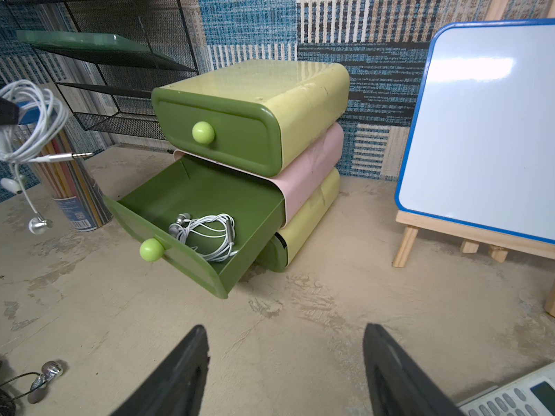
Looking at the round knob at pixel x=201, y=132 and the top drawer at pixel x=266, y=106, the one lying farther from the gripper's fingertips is the round knob.
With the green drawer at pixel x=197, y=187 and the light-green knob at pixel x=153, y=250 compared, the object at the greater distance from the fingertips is the green drawer.
